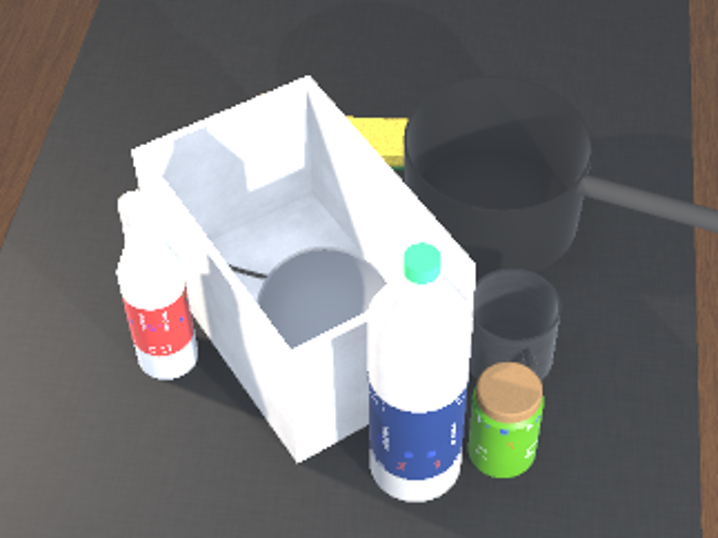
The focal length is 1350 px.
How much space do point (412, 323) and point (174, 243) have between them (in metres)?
0.356

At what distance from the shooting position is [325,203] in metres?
1.497

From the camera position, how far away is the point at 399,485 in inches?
49.47

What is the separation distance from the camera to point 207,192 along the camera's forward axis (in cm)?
142.2

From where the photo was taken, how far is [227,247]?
1472mm

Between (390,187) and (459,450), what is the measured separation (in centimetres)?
26.4

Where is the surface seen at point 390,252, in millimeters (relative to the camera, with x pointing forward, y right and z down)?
(1389, 32, -17)

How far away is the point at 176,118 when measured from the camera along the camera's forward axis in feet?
5.254

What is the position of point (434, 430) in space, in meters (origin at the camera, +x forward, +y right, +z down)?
(1.179, 0.066, 0.142)

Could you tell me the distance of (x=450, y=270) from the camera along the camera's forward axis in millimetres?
1233

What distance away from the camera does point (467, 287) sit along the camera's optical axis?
49.45 inches

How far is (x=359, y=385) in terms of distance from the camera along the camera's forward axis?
126.7 centimetres

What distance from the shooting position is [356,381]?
1.259 metres

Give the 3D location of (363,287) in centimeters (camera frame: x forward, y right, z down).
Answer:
(137.5, 0.5, 1.9)
